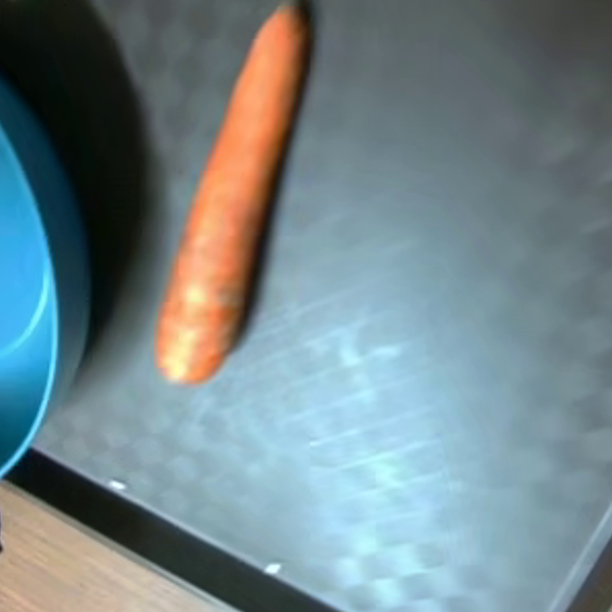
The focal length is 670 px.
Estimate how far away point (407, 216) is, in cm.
22.5
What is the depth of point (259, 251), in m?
0.246
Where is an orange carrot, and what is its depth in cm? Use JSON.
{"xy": [216, 253], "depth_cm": 22.5}
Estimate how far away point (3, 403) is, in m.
0.295
